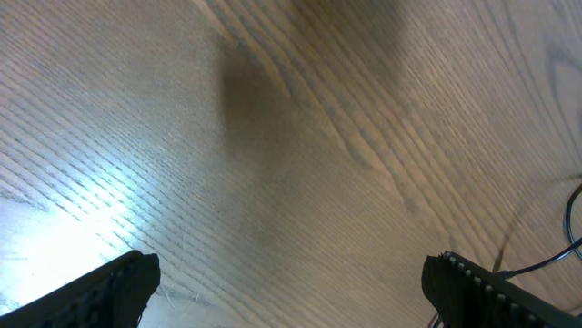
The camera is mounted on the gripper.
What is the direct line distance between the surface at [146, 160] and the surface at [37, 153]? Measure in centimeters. 7.0 cm
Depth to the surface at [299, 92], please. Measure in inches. 9.9 in
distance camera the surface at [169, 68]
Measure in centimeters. 21.9 cm
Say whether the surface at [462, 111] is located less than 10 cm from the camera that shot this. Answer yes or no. no
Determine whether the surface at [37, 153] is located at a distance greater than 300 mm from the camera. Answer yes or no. no
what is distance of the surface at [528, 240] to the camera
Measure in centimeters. 37.3 cm
